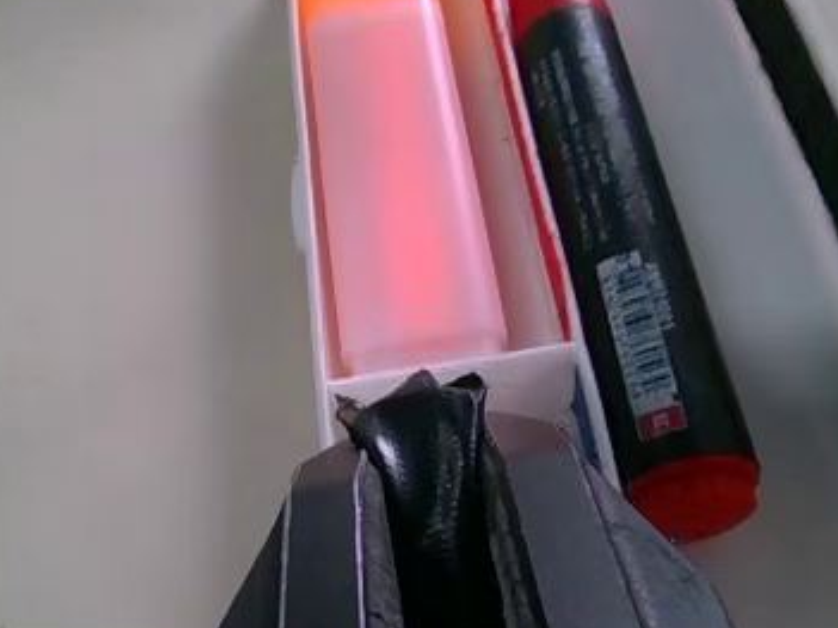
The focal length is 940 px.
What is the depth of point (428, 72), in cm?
15.6
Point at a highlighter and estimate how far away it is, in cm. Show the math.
Position in the image: (387, 163)
Endpoints: (310, 133), (460, 108)
Size in the image = √((460 - 310)² + (133 - 108)²) = 152 px
Real size ≈ 2.5 cm
Distance = focal length · real size / size in the image = 940 · 2.5 / 152 = 15.5 cm
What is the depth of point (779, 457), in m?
0.137
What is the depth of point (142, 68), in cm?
19.4
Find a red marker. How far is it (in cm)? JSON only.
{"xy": [619, 259], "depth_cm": 13.5}
